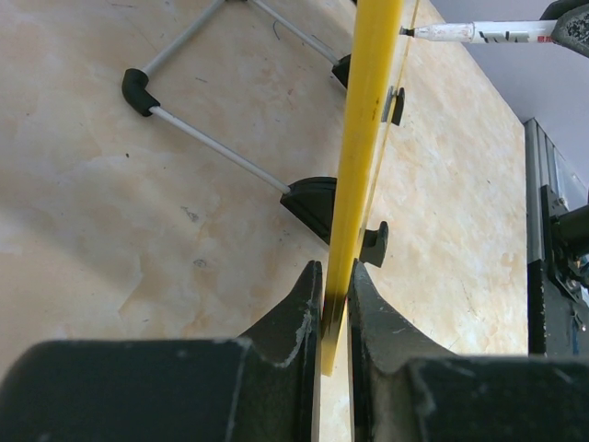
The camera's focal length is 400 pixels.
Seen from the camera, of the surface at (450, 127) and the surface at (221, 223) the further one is the surface at (450, 127).
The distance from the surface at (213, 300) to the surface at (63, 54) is 13.6 cm.
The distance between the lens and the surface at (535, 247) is 46.6 cm.
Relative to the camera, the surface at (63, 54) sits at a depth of 19.8 cm.
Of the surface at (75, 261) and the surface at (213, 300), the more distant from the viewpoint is the surface at (213, 300).
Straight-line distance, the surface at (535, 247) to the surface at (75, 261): 48.9 cm.
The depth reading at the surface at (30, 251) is 15.8 cm.
